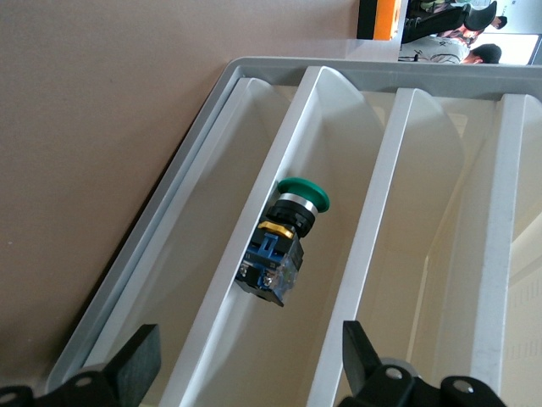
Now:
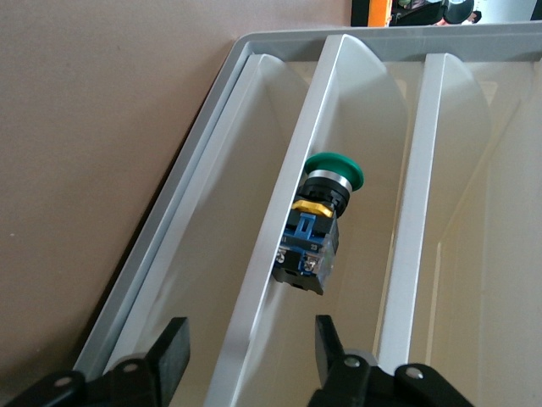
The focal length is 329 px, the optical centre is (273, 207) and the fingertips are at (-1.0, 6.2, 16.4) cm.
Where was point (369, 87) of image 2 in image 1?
[347, 114]
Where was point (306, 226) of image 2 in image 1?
[268, 245]
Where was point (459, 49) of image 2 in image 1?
[429, 85]
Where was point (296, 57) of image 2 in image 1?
[283, 81]
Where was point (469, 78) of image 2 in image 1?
[438, 111]
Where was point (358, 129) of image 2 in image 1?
[339, 150]
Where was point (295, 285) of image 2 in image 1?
[259, 296]
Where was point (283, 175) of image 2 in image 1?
[251, 199]
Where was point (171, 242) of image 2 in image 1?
[152, 253]
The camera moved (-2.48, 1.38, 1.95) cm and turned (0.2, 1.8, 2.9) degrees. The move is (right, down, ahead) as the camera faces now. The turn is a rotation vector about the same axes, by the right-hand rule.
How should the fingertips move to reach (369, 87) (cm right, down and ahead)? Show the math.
Same point in image 1: (347, 114)
Lens distortion: small
With the camera's turn undone = (347, 114) rotated by (-0.2, -1.8, -2.9) degrees = (331, 112)
Disparity in x = 331 - 369 = -38 px
Pixels from centre = 331 - 273 = 58 px
Depth = (focal length * move right - pixels from centre * move ahead) / disparity = (329 * (-2.48) - 58 * 1.95) / (-38) = (-815.92 - 113.1) / (-38) = -929.02 / (-38) = 24.4 cm
Right of the camera = (x - centre x) * depth / focal length = (369 - 273) * 24.4 / 329 = 7.1 cm
Down from the camera = (y - centre y) * depth / focal length = (87 - 207) * 24.4 / 329 = -8.9 cm
Offset = (right, down, depth) - fingertips = (7.1, -8.9, 24.4) - (-1.0, 6.2, 16.4) = (8.1, -15.1, 8.0) cm
Between the fingers? no
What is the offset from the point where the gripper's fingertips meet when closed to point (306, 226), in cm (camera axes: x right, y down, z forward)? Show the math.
Same point in image 1: (268, 245)
Lens distortion: small
With the camera's turn undone = (268, 245) rotated by (-0.2, -1.8, -2.9) degrees = (260, 247)
Disparity in x = 260 - 306 = -46 px
Pixels from centre = 260 - 273 = -13 px
Depth = (focal length * move right - pixels from centre * move ahead) / disparity = (329 * (-2.48) - (-13) * 1.95) / (-46) = (-815.92 - (-25.35)) / (-46) = -790.57 / (-46) = 17.2 cm
Right of the camera = (x - centre x) * depth / focal length = (306 - 273) * 17.2 / 329 = 1.7 cm
Down from the camera = (y - centre y) * depth / focal length = (226 - 207) * 17.2 / 329 = 1.0 cm
Offset = (right, down, depth) - fingertips = (1.7, 1.0, 17.2) - (-1.0, 6.2, 16.4) = (2.7, -5.2, 0.8) cm
Between the fingers? no
